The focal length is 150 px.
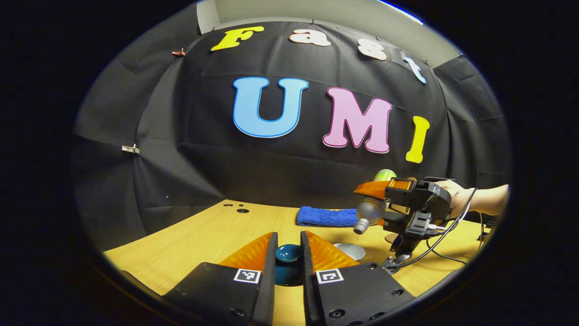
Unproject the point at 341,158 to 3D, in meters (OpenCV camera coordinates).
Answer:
(0.229, -0.024, 0.625)

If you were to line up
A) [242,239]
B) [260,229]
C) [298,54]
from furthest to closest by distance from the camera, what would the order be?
[298,54] → [260,229] → [242,239]

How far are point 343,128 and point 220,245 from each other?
25.61 inches

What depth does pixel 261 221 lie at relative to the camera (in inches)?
18.72

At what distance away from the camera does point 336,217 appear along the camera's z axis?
510 millimetres

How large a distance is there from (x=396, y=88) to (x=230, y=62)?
0.903 metres

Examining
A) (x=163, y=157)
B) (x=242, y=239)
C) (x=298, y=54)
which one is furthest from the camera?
(x=298, y=54)

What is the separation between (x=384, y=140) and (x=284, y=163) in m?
0.501

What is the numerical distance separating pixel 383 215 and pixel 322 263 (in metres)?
0.246

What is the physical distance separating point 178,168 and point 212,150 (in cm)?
19.4

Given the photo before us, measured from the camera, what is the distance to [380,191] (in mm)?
247

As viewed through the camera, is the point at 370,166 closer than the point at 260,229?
No

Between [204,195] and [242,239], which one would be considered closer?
[242,239]

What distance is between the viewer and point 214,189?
0.643 meters

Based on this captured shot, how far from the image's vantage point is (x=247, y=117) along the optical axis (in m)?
0.570

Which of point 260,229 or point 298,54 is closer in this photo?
point 260,229

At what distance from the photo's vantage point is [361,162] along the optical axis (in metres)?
0.628

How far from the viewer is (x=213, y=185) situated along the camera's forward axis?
0.638m

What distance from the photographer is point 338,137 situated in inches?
23.90

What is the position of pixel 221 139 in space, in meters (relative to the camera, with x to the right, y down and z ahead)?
(-0.295, -0.115, 0.587)

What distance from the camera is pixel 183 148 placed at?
55.2 cm

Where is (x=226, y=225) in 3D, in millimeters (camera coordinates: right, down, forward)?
(-199, 220, 395)

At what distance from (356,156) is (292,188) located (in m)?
0.335
